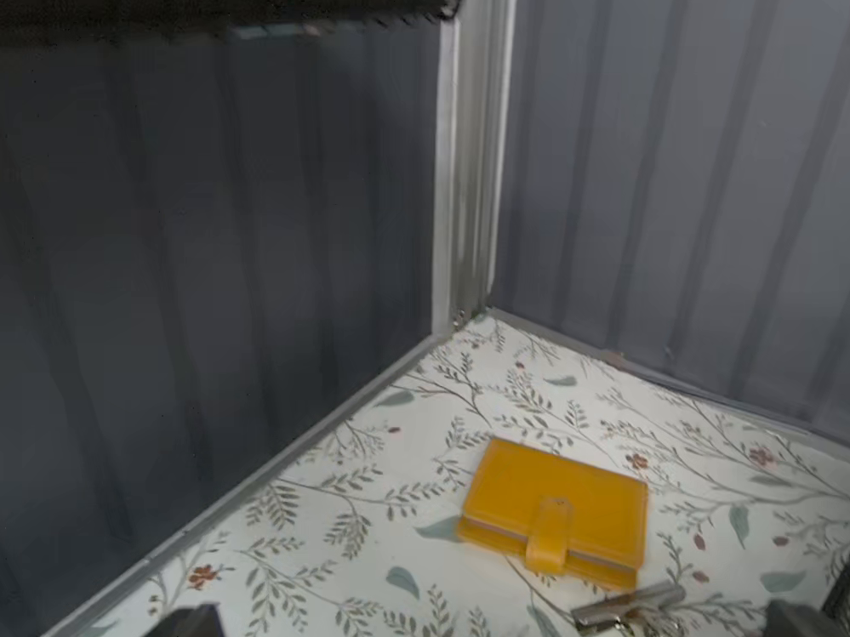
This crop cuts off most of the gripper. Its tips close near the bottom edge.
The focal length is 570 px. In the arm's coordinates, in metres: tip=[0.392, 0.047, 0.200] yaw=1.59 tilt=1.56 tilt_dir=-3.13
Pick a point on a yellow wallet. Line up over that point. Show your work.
Yellow wallet: pixel (550, 513)
Going straight down, the gripper lands: below the picture
Offset right in the picture ≈ 0.055 m
Offset up in the picture ≈ 0.182 m
Picture right, in the arm's axes = (cos(yaw), sin(yaw)) = (cos(1.59), sin(1.59)) = (-0.019, 1.000)
Picture up, in the arm's axes = (-sin(yaw), cos(yaw)) = (-1.000, -0.019)
Move = offset right × picture right + offset up × picture up = 0.055 × (-0.019, 1.000) + 0.182 × (-1.000, -0.019) = (-0.183, 0.052) m
Goal = tip + move = (0.392, 0.047) + (-0.183, 0.052) = (0.209, 0.099) m
Distance to move = √((-0.183)² + 0.052²) = 0.190 m
Lined up before moving (within 0.02 m)? 0.190 ≥ 0.02, so no
